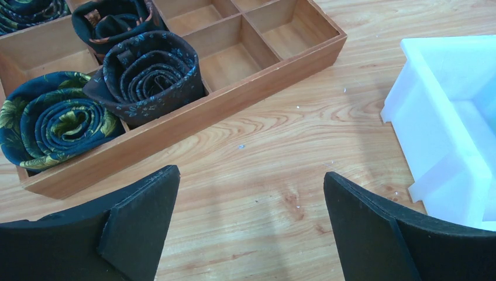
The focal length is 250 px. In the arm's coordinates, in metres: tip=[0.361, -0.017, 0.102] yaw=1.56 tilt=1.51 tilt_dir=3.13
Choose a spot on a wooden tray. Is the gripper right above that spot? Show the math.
Wooden tray: pixel (193, 111)
Where the gripper would land: (259, 224)
Offset right in the picture ≈ -0.062 m
Offset up in the picture ≈ 0.093 m
Picture right, in the arm's axes = (cos(yaw), sin(yaw)) = (cos(1.56), sin(1.56)) = (0.011, 1.000)
Picture up, in the arm's axes = (-sin(yaw), cos(yaw)) = (-1.000, 0.011)
Move = offset right · picture right + offset up · picture up = -0.062 · (0.011, 1.000) + 0.093 · (-1.000, 0.011) = (-0.094, -0.061) m
Target = tip + move = (0.361, -0.017) + (-0.094, -0.061) = (0.267, -0.078) m
Distance to move = √((-0.094)² + (-0.061)²) = 0.112 m
Lined up (within 0.02 m)? 0.112 ≥ 0.02, so no
